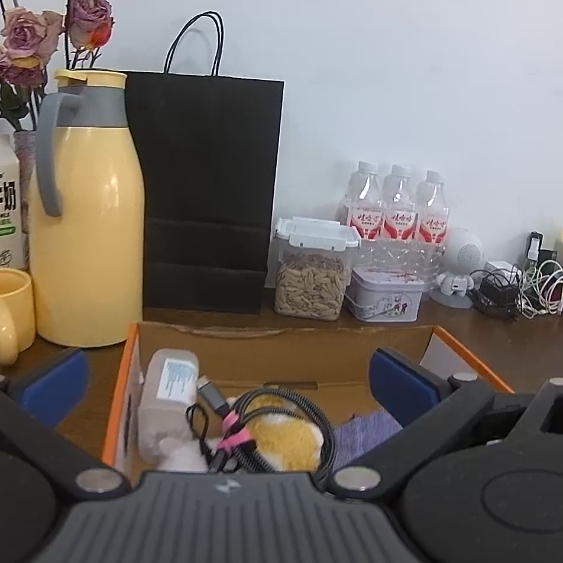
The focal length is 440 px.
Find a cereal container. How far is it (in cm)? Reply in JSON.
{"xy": [316, 249], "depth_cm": 60.6}
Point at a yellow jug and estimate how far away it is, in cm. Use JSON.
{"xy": [86, 190], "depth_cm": 44.8}
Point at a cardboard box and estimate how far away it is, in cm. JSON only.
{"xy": [322, 363], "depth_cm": 45.0}
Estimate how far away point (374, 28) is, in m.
0.65
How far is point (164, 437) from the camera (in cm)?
29.5
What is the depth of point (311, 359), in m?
0.45
